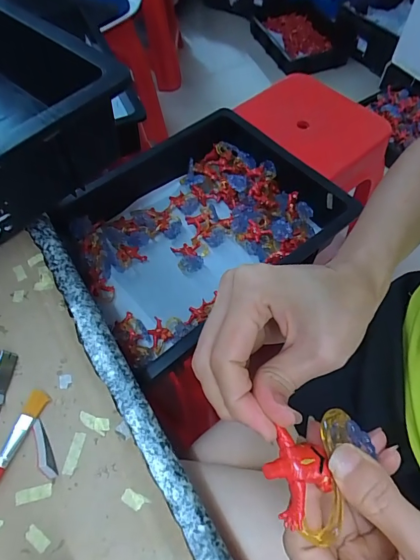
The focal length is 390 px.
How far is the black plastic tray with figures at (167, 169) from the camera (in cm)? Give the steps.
Edges: (50, 217), (360, 204)
Real span ≈ 48.1 cm
Apparent span = √((360 - 50)² + (217 - 204)²) = 310 px
Depth = focal length · real span / apparent span = 390 · 48.1 / 310 = 60.5 cm
